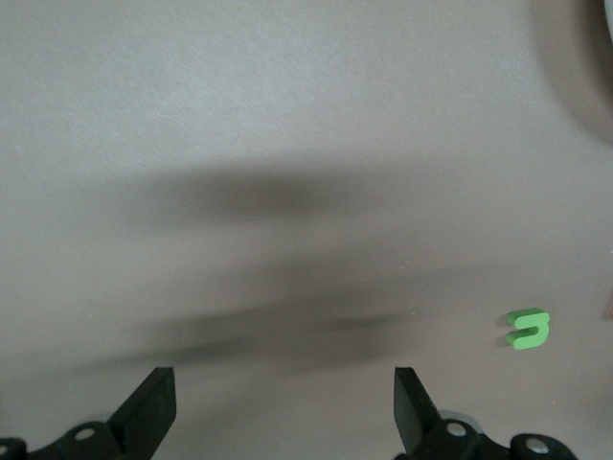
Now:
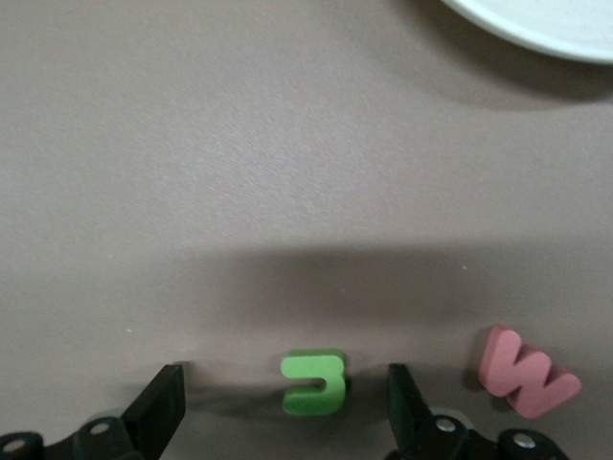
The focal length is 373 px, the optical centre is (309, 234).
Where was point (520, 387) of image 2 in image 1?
out of view
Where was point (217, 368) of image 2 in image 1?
[463, 329]
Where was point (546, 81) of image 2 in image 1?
out of view
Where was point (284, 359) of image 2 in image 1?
[511, 318]
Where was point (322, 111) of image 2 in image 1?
[542, 157]
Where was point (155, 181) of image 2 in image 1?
[431, 211]
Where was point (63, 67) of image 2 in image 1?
[366, 129]
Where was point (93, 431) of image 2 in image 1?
on the gripper
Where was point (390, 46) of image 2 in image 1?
[589, 111]
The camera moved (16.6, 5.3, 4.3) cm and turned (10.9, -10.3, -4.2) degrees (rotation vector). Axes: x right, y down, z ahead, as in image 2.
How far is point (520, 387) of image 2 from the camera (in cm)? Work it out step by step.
In image 1: out of view, so can't triangulate
Depth by eye ≈ 14.0 cm
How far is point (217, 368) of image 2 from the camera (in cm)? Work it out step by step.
In image 1: (463, 329)
Lens distortion: small
Without the rotation = (463, 329) rotated by (-10.9, 10.3, 4.2) degrees = (554, 440)
Parallax in x = 554 - 217 = 337 px
Pixels from centre = 554 - 309 = 245 px
Depth = (focal length * move right - pixels from centre * move ahead) / parallax = (373 * 16.6 - 245 * 4.3) / 337 = (6191.8 - 1053.5) / 337 = 5138.3 / 337 = 15.2 cm
